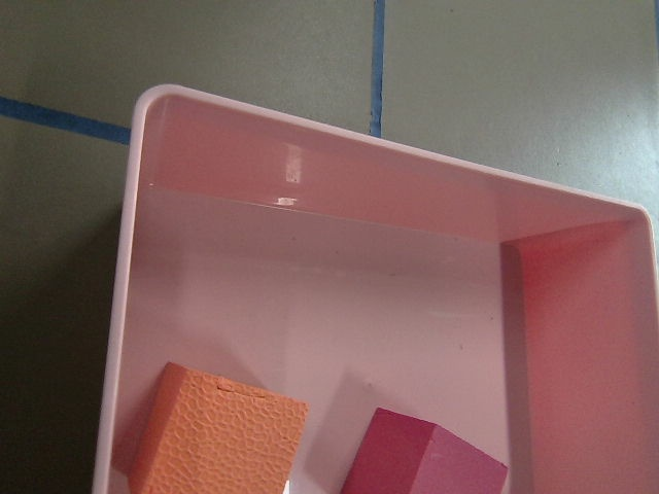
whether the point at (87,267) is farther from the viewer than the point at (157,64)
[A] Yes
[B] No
[B] No
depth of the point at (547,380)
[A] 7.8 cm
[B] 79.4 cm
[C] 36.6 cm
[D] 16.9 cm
[C] 36.6 cm
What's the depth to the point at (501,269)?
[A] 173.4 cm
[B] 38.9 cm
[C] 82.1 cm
[B] 38.9 cm
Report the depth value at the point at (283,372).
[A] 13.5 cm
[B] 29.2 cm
[B] 29.2 cm
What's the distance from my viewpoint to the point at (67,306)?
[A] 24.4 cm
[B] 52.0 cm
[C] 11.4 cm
[A] 24.4 cm
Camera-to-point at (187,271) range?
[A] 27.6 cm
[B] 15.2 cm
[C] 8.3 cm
[A] 27.6 cm
